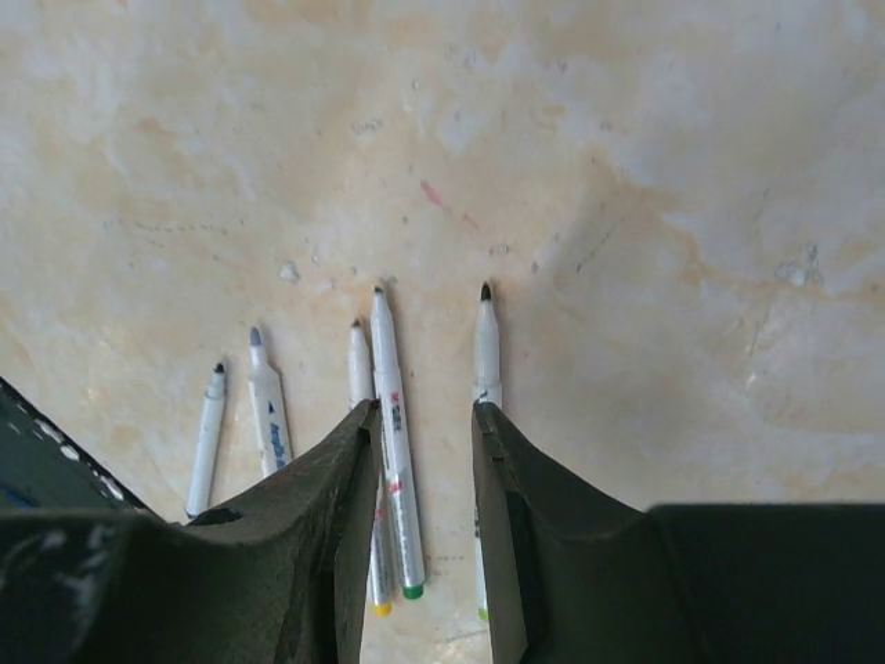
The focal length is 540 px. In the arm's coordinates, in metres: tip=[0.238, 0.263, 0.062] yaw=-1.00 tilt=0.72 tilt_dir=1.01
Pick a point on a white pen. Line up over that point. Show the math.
White pen: pixel (389, 379)
Where the gripper would land: (476, 365)
Error right in the picture: about -0.032 m
Error up in the picture: about -0.008 m
Picture right, in the arm's axes = (cos(yaw), sin(yaw)) = (cos(-1.00), sin(-1.00)) = (0.540, -0.841)
Picture up, in the arm's axes = (-sin(yaw), cos(yaw)) = (0.841, 0.540)
Move = error right * picture right + error up * picture up = -0.032 * (0.540, -0.841) + (-0.008) * (0.841, 0.540) = (-0.024, 0.023) m
New position = tip + move = (0.238, 0.263) + (-0.024, 0.023) = (0.214, 0.286) m
Distance to move = sqrt((-0.024)^2 + 0.023^2) = 0.033 m
Lined up before moving (within 0.02 m)? 0.033 >= 0.02, so no
